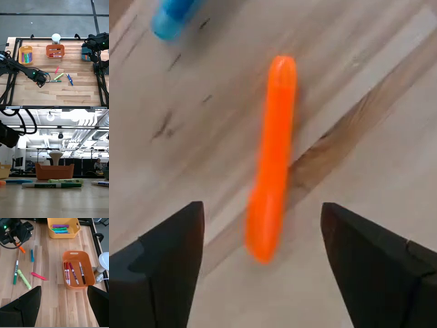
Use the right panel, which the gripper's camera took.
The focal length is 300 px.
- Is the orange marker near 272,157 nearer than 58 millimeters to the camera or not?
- no
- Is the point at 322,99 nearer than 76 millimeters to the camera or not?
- no
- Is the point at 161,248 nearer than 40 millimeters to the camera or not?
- no
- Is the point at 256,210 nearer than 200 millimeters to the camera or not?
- yes
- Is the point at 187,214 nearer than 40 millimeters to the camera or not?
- no
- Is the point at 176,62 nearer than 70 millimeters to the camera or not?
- no
